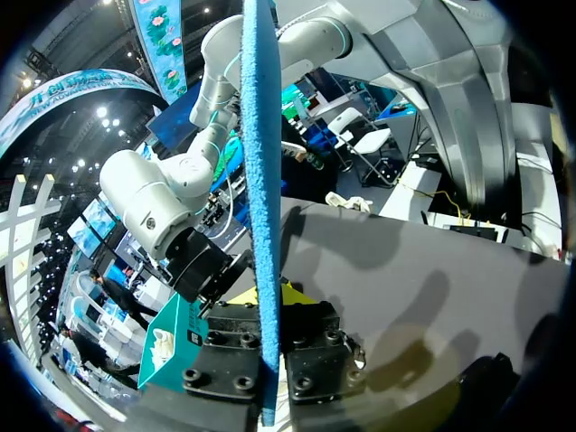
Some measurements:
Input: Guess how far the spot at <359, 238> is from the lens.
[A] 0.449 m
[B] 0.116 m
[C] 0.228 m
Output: A
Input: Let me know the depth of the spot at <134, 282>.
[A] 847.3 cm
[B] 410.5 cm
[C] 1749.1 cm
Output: B
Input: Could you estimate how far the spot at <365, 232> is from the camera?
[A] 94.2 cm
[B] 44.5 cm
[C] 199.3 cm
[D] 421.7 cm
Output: B
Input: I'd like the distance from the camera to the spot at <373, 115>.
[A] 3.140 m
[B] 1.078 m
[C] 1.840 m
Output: C
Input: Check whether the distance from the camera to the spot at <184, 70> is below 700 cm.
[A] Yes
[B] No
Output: A
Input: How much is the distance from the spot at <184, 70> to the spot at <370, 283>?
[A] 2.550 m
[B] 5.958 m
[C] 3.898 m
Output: B
